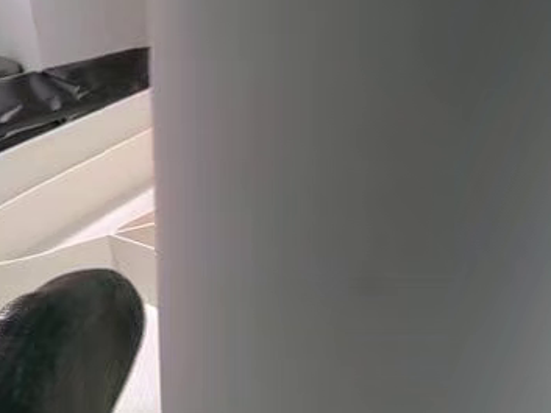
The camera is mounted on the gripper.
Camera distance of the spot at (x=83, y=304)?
Somewhere near 3.1 inches.
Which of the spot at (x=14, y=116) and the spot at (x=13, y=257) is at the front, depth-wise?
It's the spot at (x=13, y=257).
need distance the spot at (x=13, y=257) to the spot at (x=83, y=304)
Roughly 8.7 inches.
